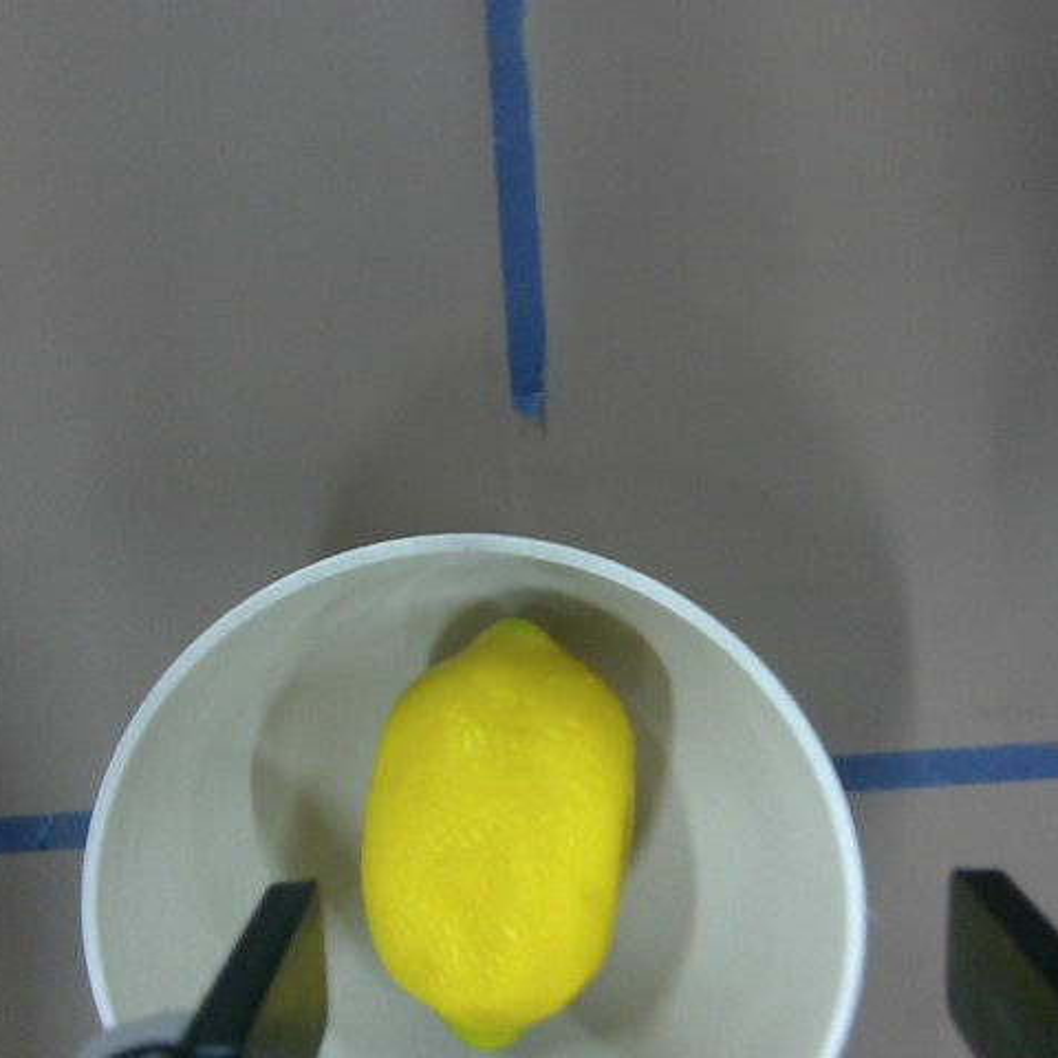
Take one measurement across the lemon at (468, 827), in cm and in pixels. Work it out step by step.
True size ≈ 5.5 cm
Opposite edges: (366, 808), (624, 857)
Apparent size = √((624 - 366)² + (857 - 808)²) = 263 px
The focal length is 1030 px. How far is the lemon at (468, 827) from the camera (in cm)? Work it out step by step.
Depth = focal length × true size / apparent size = 1030 × 5.5 / 263 = 21.5 cm
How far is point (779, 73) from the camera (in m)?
0.246
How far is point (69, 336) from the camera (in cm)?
26.0
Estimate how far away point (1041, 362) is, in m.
0.249
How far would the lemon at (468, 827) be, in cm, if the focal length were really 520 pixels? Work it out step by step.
Depth = focal length × true size / apparent size = 520 × 5.5 / 263 = 10.9 cm
